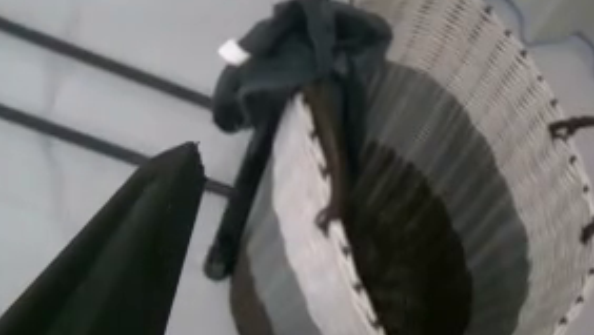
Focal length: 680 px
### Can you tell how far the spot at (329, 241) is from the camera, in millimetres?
602

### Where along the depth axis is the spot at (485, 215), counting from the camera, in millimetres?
898

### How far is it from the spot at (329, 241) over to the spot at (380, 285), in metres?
0.459

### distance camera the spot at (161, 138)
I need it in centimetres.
111.1

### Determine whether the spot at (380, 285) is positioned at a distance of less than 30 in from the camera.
Nope.

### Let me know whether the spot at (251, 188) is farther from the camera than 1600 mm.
Nope.

